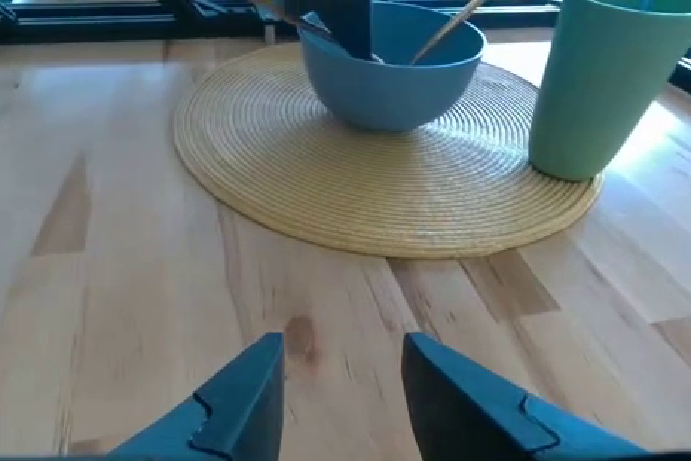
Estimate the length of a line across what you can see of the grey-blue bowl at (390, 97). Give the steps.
Real size ≈ 14.2 cm
Opposite edges: (318, 94), (480, 32)
Size in pixels = √((480 - 318)² + (94 - 32)²) = 173 px
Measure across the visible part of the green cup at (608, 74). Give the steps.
Real size ≈ 7.5 cm
Opposite edges: (553, 37), (649, 102)
Size in pixels = √((649 - 553)² + (102 - 37)²) = 116 px
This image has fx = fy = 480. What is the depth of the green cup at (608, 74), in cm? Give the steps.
Depth = focal length · real size / size in pixels = 480 · 7.5 / 116 = 31.0 cm
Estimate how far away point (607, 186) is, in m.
0.365
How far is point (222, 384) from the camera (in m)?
0.078
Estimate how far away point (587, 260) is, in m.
0.303
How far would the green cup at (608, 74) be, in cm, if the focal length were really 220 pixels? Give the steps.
Depth = focal length · real size / size in pixels = 220 · 7.5 / 116 = 14.2 cm
